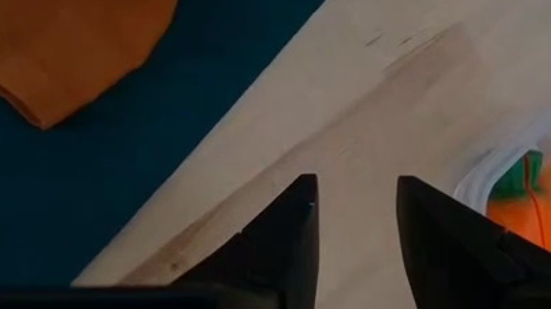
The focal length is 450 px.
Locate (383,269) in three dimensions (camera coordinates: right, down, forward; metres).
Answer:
(0.056, 0.059, 0.232)

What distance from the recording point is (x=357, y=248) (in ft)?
0.747

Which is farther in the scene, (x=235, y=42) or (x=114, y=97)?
(x=235, y=42)

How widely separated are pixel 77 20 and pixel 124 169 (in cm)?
6.2

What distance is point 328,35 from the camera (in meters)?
0.230

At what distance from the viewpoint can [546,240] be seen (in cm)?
22.0

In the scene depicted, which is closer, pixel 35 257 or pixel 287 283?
pixel 287 283

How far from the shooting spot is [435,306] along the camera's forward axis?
0.081m

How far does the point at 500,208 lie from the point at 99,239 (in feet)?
0.618

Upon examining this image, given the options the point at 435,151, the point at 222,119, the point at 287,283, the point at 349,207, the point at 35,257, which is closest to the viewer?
the point at 287,283

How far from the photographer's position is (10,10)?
171 mm

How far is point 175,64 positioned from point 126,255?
0.082 metres

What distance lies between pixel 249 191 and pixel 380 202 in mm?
72

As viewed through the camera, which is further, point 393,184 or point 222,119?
point 393,184

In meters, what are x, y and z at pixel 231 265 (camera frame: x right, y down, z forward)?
(-0.006, 0.016, 0.066)

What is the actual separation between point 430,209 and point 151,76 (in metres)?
0.145

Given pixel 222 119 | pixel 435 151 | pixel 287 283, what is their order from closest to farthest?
pixel 287 283 → pixel 222 119 → pixel 435 151

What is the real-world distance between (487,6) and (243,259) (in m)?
0.277

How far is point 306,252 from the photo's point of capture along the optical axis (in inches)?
3.02

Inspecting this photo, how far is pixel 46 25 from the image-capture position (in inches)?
6.94

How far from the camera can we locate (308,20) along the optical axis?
0.744 feet

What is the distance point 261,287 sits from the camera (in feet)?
0.193

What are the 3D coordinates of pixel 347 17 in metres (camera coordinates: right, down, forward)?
(0.039, -0.074, 0.235)
